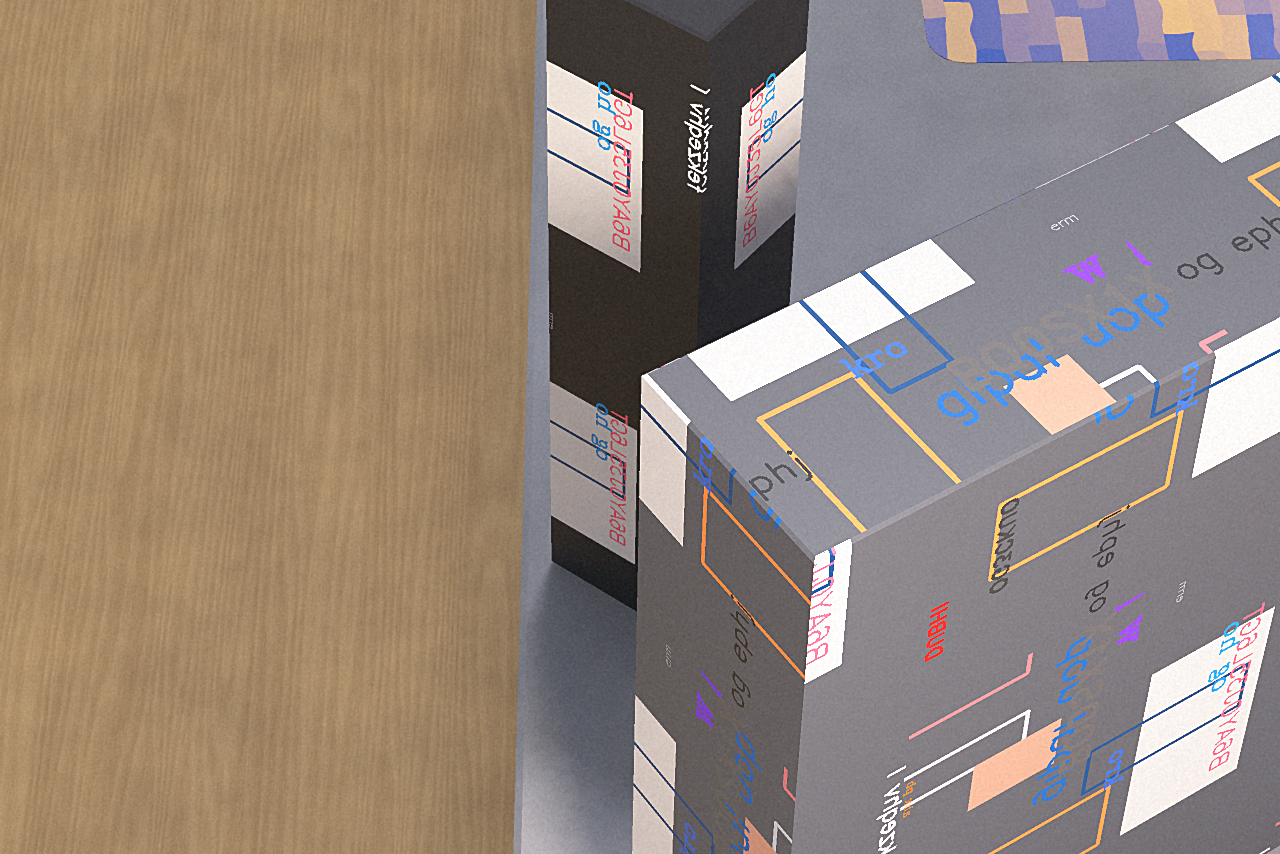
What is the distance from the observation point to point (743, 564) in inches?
25.41

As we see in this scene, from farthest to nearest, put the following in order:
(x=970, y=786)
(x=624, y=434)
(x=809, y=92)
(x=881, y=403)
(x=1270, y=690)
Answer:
(x=809, y=92)
(x=624, y=434)
(x=1270, y=690)
(x=970, y=786)
(x=881, y=403)

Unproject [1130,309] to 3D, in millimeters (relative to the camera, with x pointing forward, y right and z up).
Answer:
(663, 97, 23)

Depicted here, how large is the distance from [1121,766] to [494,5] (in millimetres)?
1805

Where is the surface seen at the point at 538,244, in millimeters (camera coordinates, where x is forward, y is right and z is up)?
(973, -29, 53)

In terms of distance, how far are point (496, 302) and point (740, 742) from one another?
1615 millimetres

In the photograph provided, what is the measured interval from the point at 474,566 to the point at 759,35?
1.402 metres

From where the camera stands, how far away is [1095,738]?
28.84 inches

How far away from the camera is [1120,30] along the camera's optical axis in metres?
1.041

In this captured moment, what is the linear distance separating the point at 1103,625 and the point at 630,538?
0.617 ft

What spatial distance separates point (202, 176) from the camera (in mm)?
2368

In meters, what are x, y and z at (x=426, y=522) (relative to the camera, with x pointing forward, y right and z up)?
(2.151, -0.137, -0.061)

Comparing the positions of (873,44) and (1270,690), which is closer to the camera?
(1270,690)

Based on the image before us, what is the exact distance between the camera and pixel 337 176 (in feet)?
7.776

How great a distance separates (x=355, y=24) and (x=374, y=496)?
0.468 metres

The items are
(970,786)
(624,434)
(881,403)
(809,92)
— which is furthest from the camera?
(809,92)

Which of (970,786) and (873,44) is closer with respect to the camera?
(970,786)

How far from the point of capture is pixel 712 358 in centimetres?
65.2

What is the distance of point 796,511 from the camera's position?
626 mm

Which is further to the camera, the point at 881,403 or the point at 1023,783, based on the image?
the point at 1023,783

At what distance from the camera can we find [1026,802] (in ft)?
2.405

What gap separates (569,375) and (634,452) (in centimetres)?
2.5

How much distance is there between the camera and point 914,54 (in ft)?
3.387
